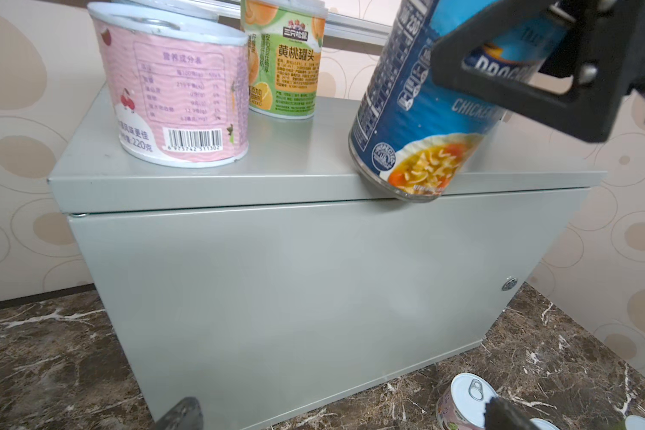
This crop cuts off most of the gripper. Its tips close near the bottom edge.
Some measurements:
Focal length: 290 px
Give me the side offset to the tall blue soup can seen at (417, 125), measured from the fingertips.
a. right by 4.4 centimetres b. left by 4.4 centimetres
a
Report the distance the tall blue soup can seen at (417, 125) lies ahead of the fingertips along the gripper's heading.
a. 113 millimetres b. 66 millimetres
a
